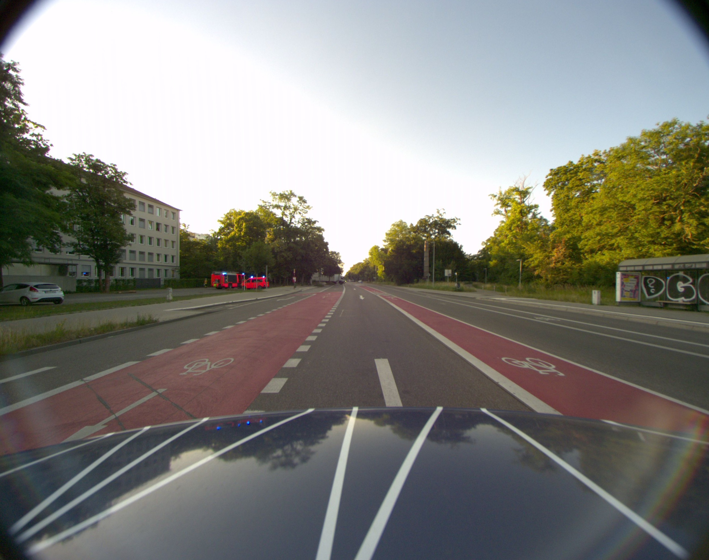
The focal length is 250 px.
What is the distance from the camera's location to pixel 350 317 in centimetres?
1124

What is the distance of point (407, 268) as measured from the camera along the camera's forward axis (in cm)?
6239

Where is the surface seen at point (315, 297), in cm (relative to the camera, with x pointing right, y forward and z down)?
(-400, 2447, 139)

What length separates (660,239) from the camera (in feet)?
73.5

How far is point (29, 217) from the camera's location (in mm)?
13306

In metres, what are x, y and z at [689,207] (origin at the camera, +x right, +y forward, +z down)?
(27.99, 20.90, -6.35)

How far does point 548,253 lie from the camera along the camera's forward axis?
3105 cm

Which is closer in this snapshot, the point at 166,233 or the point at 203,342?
the point at 203,342

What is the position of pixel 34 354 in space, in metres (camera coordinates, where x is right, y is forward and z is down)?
(-7.64, 5.92, 1.70)

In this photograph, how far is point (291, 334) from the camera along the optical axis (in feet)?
25.8

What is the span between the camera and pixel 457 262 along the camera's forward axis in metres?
60.8

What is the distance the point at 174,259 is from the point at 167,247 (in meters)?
3.08

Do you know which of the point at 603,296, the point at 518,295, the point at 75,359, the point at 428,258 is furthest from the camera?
the point at 428,258

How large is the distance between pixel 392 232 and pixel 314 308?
6707cm

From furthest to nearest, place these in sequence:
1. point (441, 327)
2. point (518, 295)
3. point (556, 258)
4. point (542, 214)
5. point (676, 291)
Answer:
point (542, 214) → point (556, 258) → point (518, 295) → point (676, 291) → point (441, 327)

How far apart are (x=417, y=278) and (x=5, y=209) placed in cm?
6421

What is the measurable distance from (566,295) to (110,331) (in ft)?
89.1

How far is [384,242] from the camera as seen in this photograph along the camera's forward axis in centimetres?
7856

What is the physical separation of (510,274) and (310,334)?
3966 centimetres

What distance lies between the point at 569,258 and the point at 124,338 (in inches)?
1482

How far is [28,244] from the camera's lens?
1465 cm

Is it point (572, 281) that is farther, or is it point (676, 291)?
point (572, 281)
